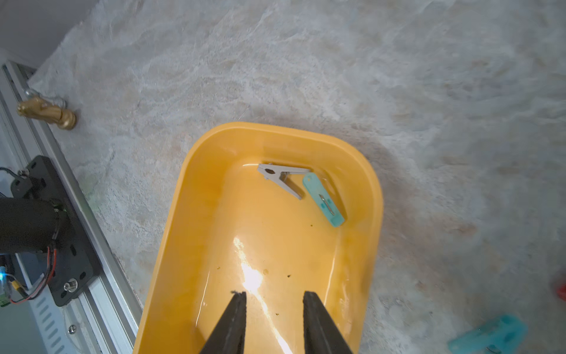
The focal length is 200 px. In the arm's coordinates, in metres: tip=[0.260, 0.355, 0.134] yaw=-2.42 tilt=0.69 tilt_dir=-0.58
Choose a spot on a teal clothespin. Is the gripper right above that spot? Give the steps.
Teal clothespin: pixel (311, 182)
Spot straight below the gripper: (299, 262)
Offset right in the image ≈ 0.014 m
Offset up in the image ≈ 0.074 m
Image right, in the arm's axes = (cos(yaw), sin(yaw)) = (cos(-2.42), sin(-2.42)) = (-0.751, -0.661)
Image up, in the arm's axes = (-sin(yaw), cos(yaw)) = (0.661, -0.751)
Move = offset right * image right + offset up * image up = 0.014 * (-0.751, -0.661) + 0.074 * (0.661, -0.751) = (0.038, -0.065) m
Target = tip + move = (0.260, 0.355) + (0.038, -0.065) = (0.298, 0.290) m
Distance to move = sqrt(0.038^2 + (-0.065)^2) = 0.075 m
Lined up (within 0.02 m)? 0.075 >= 0.02, so no
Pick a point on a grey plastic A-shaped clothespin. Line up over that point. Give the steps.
Grey plastic A-shaped clothespin: pixel (274, 172)
Spot straight below the gripper: (299, 262)
Offset right in the image ≈ -0.025 m
Offset up in the image ≈ 0.086 m
Image right, in the arm's axes = (cos(yaw), sin(yaw)) = (cos(-2.42), sin(-2.42)) = (-0.751, -0.661)
Image up, in the arm's axes = (-sin(yaw), cos(yaw)) = (0.661, -0.751)
Move = offset right * image right + offset up * image up = -0.025 * (-0.751, -0.661) + 0.086 * (0.661, -0.751) = (0.076, -0.048) m
Target = tip + move = (0.260, 0.355) + (0.076, -0.048) = (0.336, 0.307) m
Distance to move = sqrt(0.076^2 + (-0.048)^2) = 0.090 m
Already lined up (within 0.02 m)? 0.090 >= 0.02, so no
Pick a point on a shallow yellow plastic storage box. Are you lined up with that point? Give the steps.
Shallow yellow plastic storage box: pixel (256, 241)
Spot straight below the gripper: (299, 262)
Offset right in the image ≈ -0.045 m
Offset up in the image ≈ 0.018 m
Image right, in the arm's axes = (cos(yaw), sin(yaw)) = (cos(-2.42), sin(-2.42)) = (-0.751, -0.661)
Image up, in the arm's axes = (-sin(yaw), cos(yaw)) = (0.661, -0.751)
Move = offset right * image right + offset up * image up = -0.045 * (-0.751, -0.661) + 0.018 * (0.661, -0.751) = (0.046, 0.016) m
Target = tip + move = (0.260, 0.355) + (0.046, 0.016) = (0.306, 0.371) m
Distance to move = sqrt(0.046^2 + 0.016^2) = 0.049 m
Lined up (within 0.02 m)? 0.049 >= 0.02, so no
